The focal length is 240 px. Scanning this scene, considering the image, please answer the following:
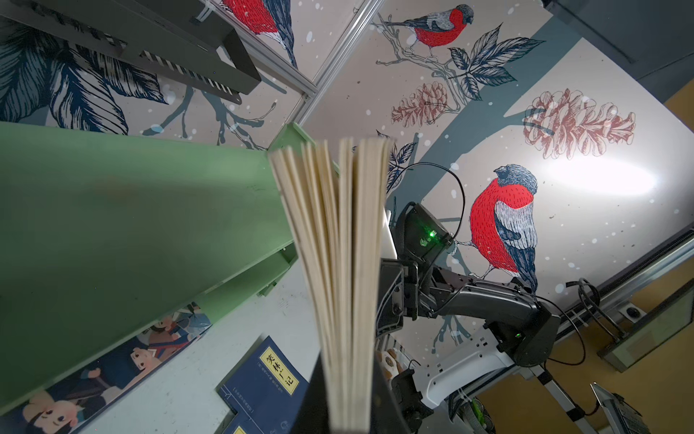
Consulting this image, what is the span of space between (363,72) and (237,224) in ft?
2.251

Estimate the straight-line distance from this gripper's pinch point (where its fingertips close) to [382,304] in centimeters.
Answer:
16.8

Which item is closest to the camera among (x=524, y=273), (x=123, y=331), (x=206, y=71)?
(x=123, y=331)

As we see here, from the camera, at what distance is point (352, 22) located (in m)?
0.760

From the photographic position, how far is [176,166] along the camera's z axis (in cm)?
29.6

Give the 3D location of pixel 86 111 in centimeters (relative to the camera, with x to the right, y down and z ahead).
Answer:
(-45.6, -16.5, 42.9)

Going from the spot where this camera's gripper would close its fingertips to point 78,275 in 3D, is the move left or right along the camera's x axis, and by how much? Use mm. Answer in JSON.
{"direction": "left", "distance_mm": 173}

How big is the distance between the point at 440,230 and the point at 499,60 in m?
0.592

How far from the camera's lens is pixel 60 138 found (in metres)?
0.215

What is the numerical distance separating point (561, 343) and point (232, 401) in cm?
87.8

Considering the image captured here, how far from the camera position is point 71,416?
0.645ft

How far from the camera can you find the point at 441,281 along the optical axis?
0.395 m

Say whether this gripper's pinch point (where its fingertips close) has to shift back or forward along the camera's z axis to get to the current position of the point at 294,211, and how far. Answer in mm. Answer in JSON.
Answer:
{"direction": "back", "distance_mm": 28}

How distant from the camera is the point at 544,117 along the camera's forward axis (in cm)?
64.0

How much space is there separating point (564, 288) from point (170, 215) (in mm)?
944

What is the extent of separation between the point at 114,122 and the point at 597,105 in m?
1.082

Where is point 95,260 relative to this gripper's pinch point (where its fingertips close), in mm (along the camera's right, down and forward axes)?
(-174, -18, 77)

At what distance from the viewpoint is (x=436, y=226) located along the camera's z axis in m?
0.329

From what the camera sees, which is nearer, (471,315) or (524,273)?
(471,315)

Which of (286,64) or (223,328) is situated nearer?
(223,328)

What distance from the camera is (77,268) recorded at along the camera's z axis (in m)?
0.161

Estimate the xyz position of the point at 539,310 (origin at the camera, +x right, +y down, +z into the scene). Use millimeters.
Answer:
(325, 156, 409)

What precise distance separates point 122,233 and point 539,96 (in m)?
0.867

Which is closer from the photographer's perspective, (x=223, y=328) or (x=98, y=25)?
(x=98, y=25)

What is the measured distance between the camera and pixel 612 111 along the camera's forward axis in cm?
59.4

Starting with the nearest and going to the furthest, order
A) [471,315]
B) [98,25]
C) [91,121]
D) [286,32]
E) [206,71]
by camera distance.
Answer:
[98,25] < [206,71] < [471,315] < [91,121] < [286,32]

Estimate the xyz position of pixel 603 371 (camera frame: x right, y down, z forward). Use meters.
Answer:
(0.738, 0.429, 0.698)
